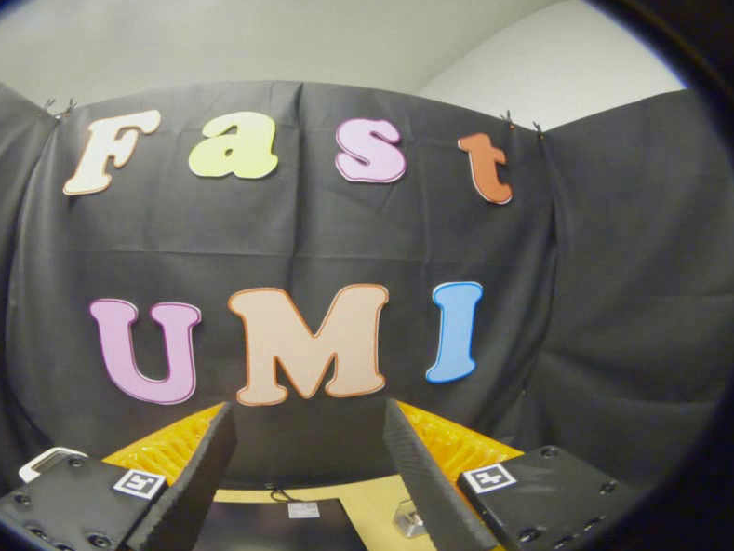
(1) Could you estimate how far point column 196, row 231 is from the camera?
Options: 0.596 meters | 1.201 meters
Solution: 0.596 meters
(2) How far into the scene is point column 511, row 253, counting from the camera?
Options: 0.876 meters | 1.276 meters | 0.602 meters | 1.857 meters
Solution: 0.876 meters
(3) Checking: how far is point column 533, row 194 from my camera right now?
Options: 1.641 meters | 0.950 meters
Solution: 0.950 meters
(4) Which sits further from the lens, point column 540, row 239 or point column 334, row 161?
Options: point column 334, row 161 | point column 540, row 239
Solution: point column 540, row 239
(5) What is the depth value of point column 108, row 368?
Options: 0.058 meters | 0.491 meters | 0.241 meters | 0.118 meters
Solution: 0.491 meters
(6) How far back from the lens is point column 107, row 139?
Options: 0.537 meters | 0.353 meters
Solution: 0.537 meters
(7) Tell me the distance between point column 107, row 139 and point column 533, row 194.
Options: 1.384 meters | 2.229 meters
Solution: 1.384 meters
